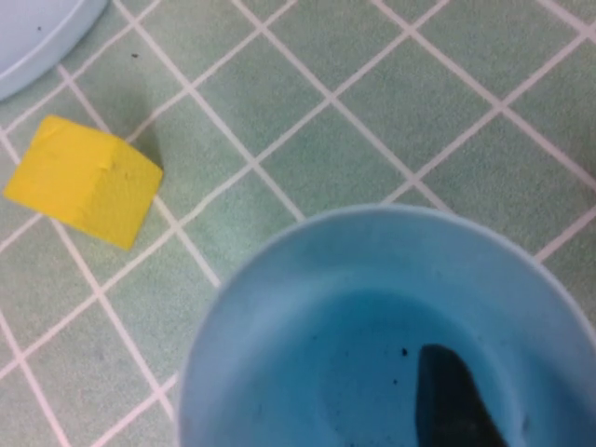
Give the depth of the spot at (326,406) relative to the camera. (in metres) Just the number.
0.187
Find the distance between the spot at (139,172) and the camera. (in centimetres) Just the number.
21.9
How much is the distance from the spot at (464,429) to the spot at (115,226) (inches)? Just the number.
6.5
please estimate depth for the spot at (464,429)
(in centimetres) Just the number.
8.1
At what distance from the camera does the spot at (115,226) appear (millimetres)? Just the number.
216
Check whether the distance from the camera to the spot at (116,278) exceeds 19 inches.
no
